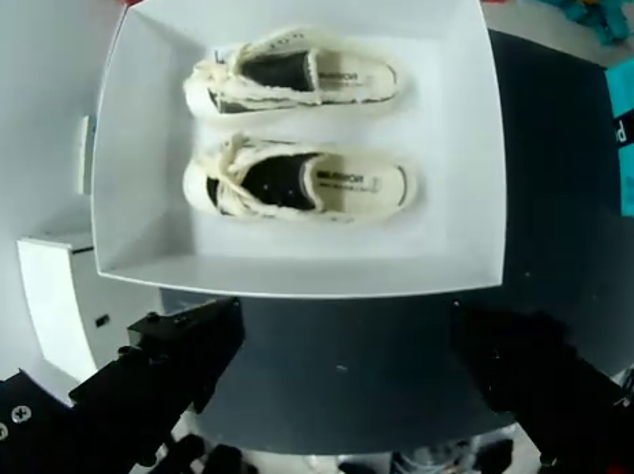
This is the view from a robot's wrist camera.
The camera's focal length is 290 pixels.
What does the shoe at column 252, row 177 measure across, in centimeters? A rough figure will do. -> 7 cm
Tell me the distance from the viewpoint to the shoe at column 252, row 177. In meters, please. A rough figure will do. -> 0.28 m
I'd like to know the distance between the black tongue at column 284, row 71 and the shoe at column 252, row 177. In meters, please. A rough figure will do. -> 0.11 m
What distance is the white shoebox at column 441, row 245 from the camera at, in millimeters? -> 346 mm
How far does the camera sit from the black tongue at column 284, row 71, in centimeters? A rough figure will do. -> 27 cm
